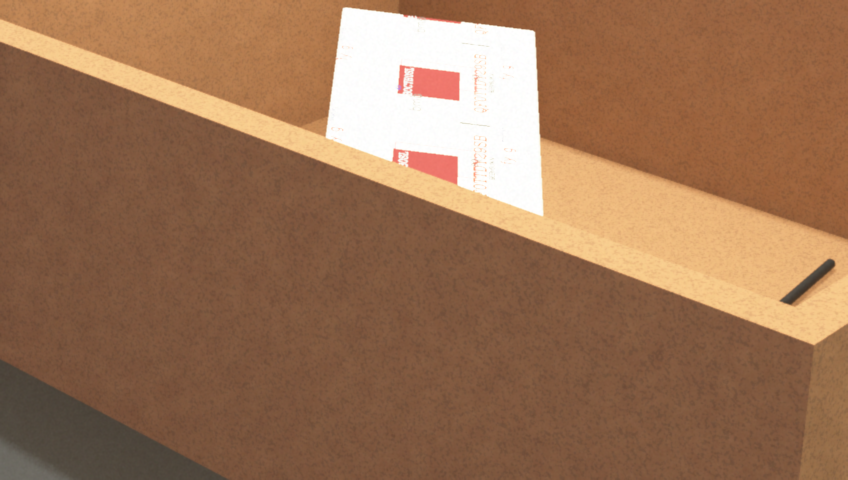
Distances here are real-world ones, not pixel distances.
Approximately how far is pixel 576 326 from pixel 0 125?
0.773 feet

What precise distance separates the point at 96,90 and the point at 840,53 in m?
0.30

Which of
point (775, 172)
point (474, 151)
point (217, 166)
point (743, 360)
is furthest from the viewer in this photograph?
point (775, 172)

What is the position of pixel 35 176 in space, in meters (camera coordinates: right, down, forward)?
(-0.126, -0.021, 0.638)

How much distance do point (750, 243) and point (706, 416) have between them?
1.009ft

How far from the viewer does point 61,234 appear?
2.096ft

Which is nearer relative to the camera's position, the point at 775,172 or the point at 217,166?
the point at 217,166

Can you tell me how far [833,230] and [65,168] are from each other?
320mm

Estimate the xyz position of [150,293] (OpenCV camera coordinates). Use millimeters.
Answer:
(-85, 17, 616)

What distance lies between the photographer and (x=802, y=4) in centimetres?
76.3

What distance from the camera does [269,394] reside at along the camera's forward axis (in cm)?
59.1

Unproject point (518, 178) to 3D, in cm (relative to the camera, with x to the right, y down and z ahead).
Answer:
(2.9, -1.9, 61.1)

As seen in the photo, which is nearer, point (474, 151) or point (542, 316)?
point (542, 316)

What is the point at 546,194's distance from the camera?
0.82 m

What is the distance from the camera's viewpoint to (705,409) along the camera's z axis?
478mm

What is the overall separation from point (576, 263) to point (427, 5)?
16.59 inches

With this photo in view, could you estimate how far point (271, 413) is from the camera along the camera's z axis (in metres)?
0.59

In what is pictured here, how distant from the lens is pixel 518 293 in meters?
0.51

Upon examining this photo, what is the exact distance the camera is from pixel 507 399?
0.52 meters

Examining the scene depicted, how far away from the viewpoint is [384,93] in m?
0.65

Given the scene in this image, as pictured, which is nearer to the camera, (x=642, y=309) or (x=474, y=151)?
(x=642, y=309)

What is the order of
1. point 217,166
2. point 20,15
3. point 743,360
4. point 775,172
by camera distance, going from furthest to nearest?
point 775,172 > point 20,15 > point 217,166 > point 743,360

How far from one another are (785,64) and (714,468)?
1.075ft
